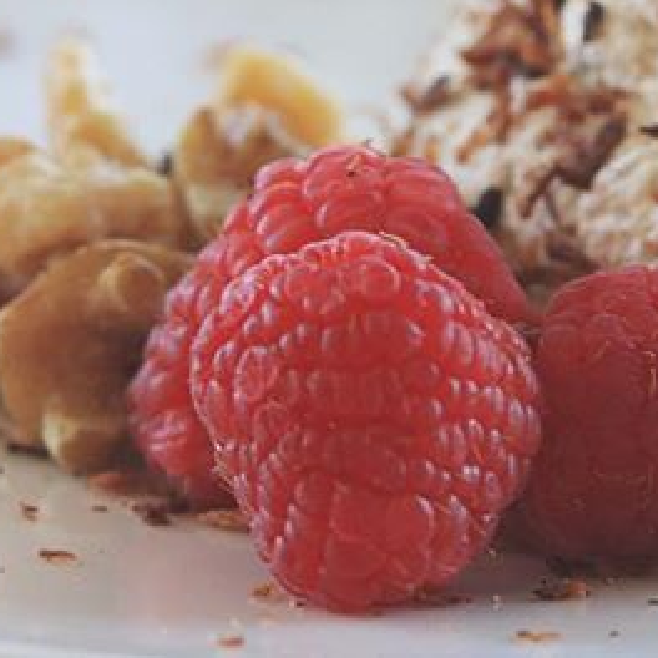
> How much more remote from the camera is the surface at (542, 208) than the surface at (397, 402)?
The camera's distance to the surface at (542, 208) is greater than its distance to the surface at (397, 402) by 1.5 inches.
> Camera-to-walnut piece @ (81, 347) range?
From the viewpoint of this photo, the walnut piece @ (81, 347) is 11.1 inches away.
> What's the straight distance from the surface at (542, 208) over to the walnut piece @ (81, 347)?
A straight line from the surface at (542, 208) to the walnut piece @ (81, 347) would be 1.3 inches long.
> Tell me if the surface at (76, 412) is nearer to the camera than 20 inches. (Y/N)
Y
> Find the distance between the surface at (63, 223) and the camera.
The surface at (63, 223) appears at a camera distance of 11.4 inches.
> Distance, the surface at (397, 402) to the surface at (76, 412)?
The real-world distance between the surface at (397, 402) and the surface at (76, 412) is approximately 1.6 inches.
